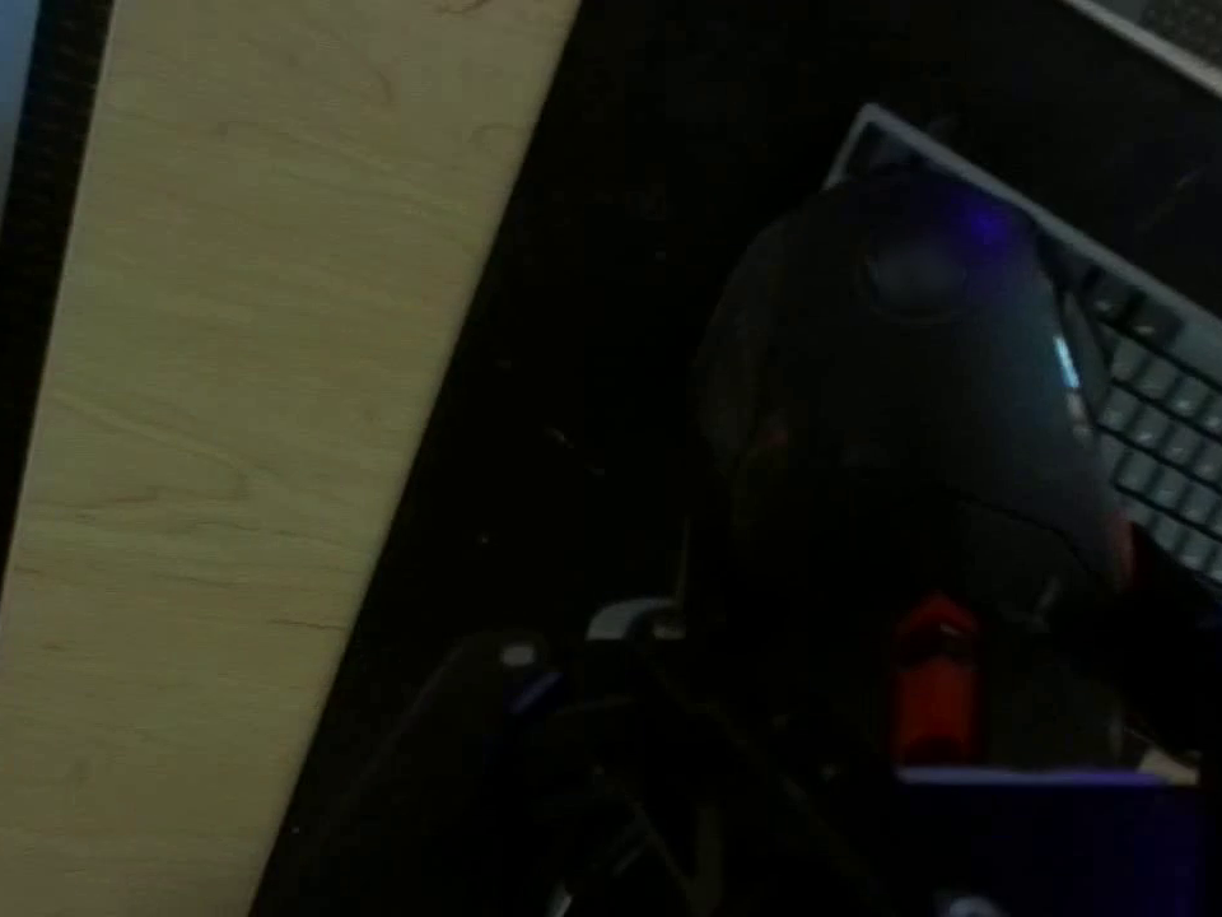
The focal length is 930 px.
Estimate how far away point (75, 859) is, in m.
0.385
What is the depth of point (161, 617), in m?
0.360
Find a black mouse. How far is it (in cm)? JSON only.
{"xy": [903, 367], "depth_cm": 12.8}
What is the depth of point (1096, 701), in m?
0.141
